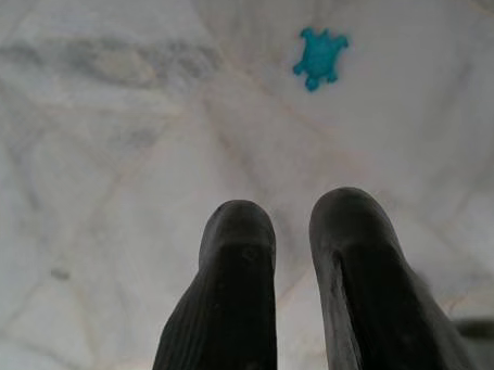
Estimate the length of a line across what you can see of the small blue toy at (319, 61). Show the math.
Actual span: about 9.1 cm
Edges: (313, 91), (326, 29)
Apparent span = sqrt((326 - 313)^2 + (91 - 29)^2) = 63 px
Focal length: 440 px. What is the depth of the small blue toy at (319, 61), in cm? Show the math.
Depth = focal length * actual span / apparent span = 440 * 9.1 / 63 = 63.6 cm
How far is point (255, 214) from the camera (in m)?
0.10
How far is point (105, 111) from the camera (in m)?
0.70
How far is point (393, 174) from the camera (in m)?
0.64
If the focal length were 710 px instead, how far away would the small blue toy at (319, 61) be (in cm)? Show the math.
Depth = focal length * actual span / apparent span = 710 * 9.1 / 63 = 102.6 cm
